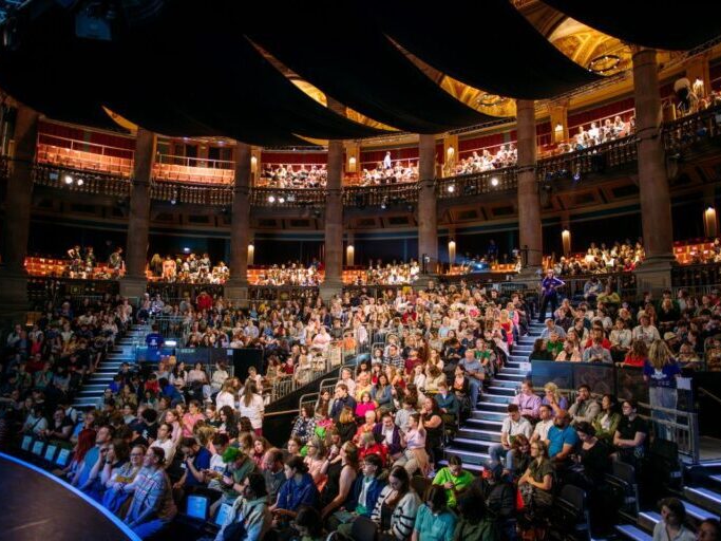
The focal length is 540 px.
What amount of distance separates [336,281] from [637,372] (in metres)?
14.5

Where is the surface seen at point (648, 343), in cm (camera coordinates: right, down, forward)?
(480, 122, 898)

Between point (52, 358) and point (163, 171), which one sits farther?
point (163, 171)

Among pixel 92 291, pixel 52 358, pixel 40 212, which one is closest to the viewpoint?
pixel 52 358

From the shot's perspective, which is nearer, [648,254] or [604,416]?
[604,416]

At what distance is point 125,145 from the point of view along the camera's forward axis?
89.8 feet

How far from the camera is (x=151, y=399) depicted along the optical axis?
11.0 meters

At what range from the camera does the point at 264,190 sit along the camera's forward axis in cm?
2330

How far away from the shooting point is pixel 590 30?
21.0 metres

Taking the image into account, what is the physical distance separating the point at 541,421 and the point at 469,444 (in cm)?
155

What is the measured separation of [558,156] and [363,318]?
30.2ft

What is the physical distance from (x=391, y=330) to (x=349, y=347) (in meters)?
1.13

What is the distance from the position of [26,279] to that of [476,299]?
14928 mm

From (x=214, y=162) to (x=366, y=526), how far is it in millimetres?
25699

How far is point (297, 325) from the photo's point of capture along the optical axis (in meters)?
16.2

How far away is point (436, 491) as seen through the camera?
16.0 ft

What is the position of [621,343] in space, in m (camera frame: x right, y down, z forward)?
(4.65, 1.31, 9.62)

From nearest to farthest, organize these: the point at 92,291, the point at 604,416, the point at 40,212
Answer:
the point at 604,416 < the point at 92,291 < the point at 40,212

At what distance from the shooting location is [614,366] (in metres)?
8.07

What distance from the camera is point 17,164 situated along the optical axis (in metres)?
18.8

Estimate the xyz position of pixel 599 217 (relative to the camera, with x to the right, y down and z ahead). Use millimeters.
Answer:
(9775, -2184, 22108)

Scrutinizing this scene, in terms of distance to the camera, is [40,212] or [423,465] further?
[40,212]

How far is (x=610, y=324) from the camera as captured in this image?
34.8 feet
